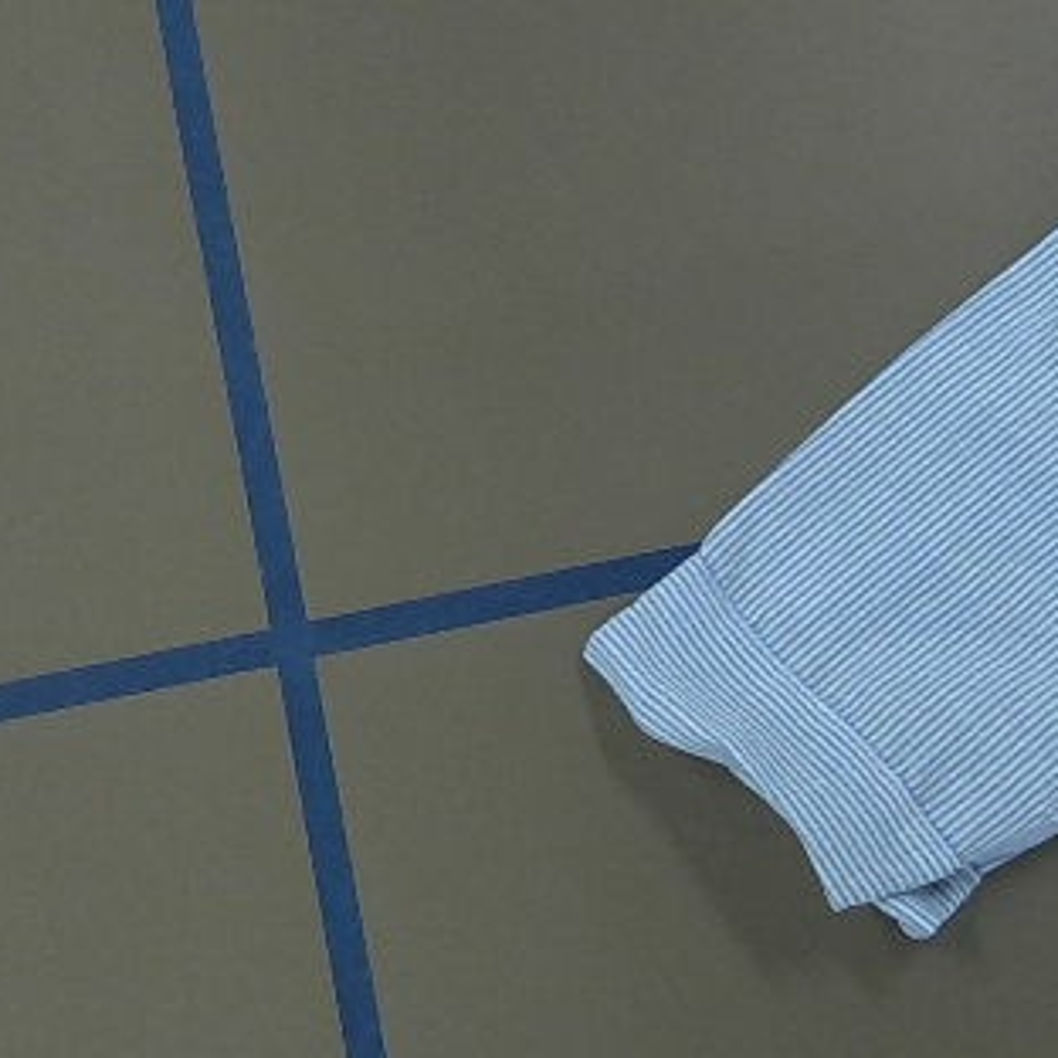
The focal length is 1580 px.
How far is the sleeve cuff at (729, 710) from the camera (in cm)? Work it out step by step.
Physical size ≈ 10.0 cm
Opposite edges: (634, 605), (899, 896)
Size in pixels = √((899 - 634)² + (896 - 605)²) = 394 px
Depth = focal length · physical size / size in pixels = 1580 · 10.0 / 394 = 40.1 cm
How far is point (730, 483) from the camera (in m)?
0.429
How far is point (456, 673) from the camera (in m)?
0.420
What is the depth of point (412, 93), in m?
0.443
